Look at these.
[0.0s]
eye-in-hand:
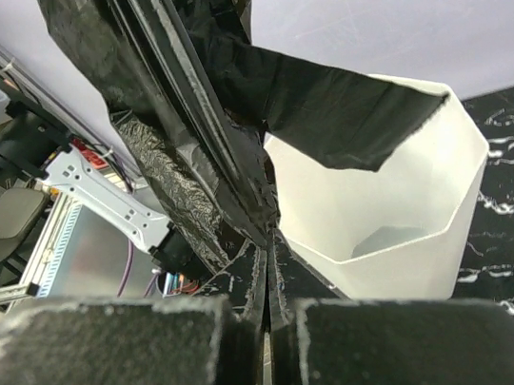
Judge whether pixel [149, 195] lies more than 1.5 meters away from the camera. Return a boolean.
false

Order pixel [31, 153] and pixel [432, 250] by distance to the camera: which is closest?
pixel [432, 250]

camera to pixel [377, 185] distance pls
about 0.544 meters

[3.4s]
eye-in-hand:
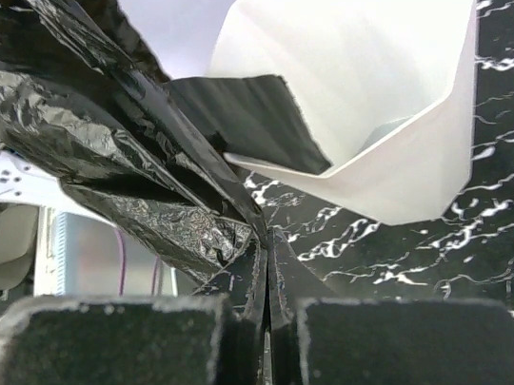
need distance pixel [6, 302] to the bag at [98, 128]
about 2.557 meters

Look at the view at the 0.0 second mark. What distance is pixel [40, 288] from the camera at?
about 0.909 meters

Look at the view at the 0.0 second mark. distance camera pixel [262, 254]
about 0.111 meters

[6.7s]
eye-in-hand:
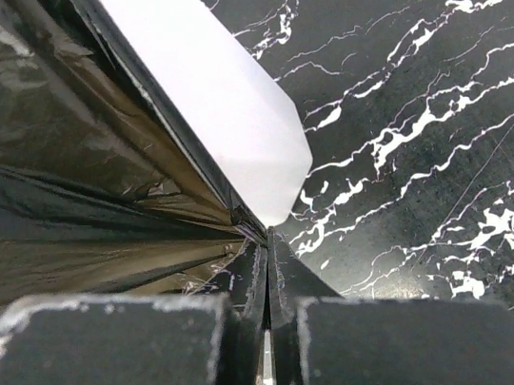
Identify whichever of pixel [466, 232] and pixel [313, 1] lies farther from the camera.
pixel [313, 1]

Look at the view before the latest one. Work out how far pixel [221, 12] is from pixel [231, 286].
about 0.657 meters

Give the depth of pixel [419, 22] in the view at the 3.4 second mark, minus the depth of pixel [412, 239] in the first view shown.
-0.239 meters

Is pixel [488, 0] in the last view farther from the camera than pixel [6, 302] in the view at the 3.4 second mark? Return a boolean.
false

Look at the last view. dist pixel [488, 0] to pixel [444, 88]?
about 0.076 meters

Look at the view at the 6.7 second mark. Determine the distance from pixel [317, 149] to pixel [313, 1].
about 0.147 meters

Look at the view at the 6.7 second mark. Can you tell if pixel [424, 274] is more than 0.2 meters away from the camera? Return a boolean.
true

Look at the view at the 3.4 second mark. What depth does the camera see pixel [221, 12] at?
about 0.650 meters

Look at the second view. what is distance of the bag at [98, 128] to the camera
about 0.145 meters

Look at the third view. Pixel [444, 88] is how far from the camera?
about 0.297 meters

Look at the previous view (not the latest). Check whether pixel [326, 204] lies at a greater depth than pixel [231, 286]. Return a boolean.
true

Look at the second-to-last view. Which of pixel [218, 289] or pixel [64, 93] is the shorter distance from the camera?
pixel [218, 289]

